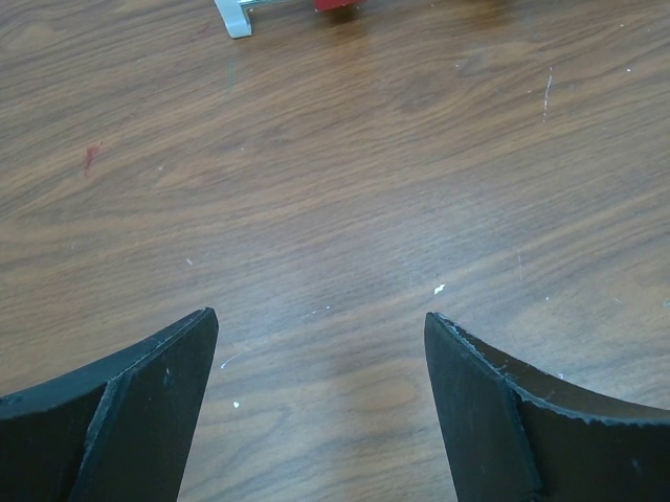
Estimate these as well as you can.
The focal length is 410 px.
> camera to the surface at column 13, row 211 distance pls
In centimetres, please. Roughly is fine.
31 centimeters.
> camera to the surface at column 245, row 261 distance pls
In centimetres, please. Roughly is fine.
28 centimeters.
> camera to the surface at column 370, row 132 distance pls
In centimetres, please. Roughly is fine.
30 centimeters.
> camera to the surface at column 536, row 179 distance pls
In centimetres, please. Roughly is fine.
27 centimeters.
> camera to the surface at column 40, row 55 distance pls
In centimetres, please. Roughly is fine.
35 centimeters.
